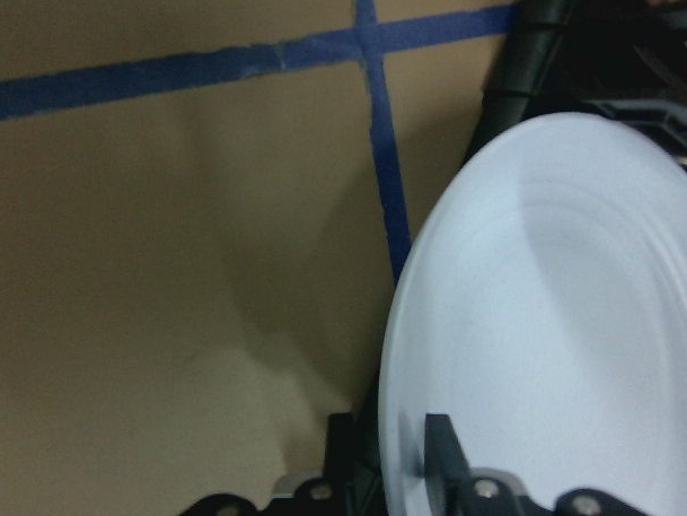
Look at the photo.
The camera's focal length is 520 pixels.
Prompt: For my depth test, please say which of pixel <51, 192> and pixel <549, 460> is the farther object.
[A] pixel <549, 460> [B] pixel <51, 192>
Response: [A] pixel <549, 460>

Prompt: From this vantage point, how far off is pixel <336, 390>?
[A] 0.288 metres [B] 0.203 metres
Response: [B] 0.203 metres

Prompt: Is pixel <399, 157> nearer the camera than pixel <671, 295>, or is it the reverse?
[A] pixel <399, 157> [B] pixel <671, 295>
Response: [A] pixel <399, 157>

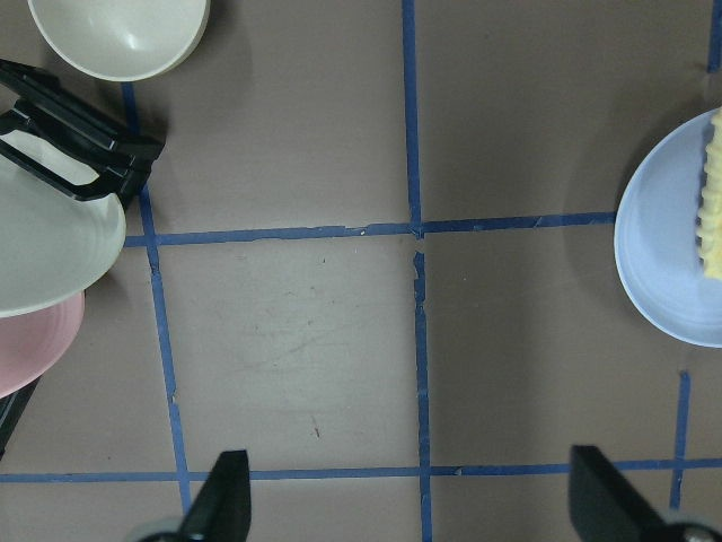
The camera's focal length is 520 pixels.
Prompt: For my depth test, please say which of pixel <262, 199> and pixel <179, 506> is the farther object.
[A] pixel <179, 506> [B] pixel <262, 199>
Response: [A] pixel <179, 506>

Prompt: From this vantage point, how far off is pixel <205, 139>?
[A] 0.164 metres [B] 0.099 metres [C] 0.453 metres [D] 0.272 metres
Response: [C] 0.453 metres

